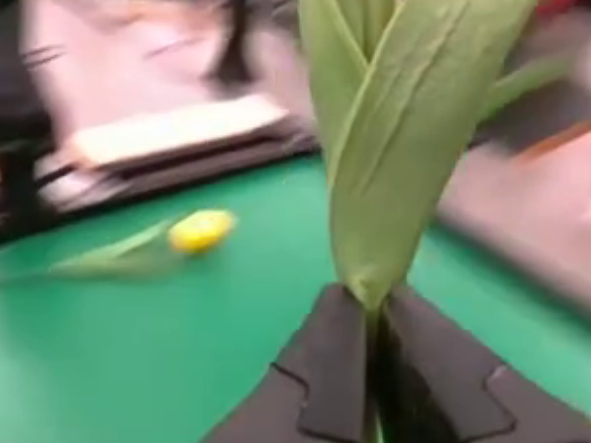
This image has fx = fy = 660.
The 3D distance between the point at (498, 197) and the point at (57, 245) comes to 208 centimetres.
The estimated depth of the point at (278, 249) from the camera is 65 centimetres.
The camera's distance to the point at (312, 397) comes out to 7 centimetres.
The point at (57, 245) has a depth from the camera of 62 centimetres.
The distance of the point at (312, 397) from the point at (278, 249) is about 59 centimetres.
